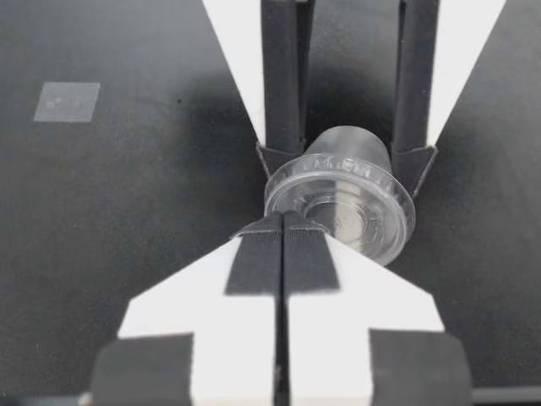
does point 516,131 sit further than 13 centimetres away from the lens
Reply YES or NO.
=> YES
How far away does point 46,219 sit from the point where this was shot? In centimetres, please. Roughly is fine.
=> Close to 19 centimetres.
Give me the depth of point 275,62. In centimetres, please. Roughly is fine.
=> Point 275,62 sits about 13 centimetres away.
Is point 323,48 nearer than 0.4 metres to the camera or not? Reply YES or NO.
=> YES
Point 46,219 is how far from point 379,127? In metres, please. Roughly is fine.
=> That's roughly 0.13 metres.
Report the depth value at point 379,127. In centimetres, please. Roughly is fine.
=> Maybe 20 centimetres.
